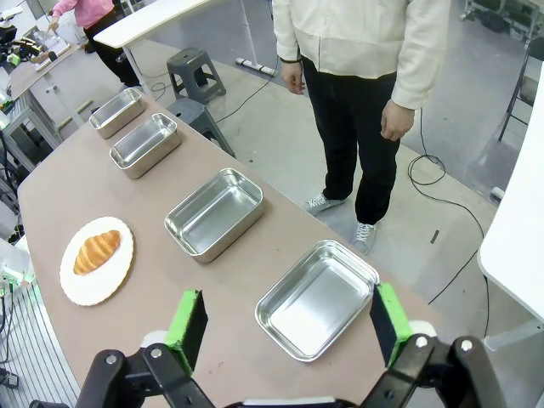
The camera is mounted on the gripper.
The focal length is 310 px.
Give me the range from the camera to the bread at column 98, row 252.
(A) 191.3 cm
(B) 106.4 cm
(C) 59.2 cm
C
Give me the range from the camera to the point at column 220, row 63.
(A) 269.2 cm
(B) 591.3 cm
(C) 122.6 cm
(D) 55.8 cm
A
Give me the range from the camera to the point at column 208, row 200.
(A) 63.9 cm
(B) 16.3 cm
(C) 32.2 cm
A
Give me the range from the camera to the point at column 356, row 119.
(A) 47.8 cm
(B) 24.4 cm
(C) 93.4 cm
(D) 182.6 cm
C
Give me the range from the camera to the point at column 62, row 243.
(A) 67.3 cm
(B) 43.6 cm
A
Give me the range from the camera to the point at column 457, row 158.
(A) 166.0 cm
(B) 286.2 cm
A
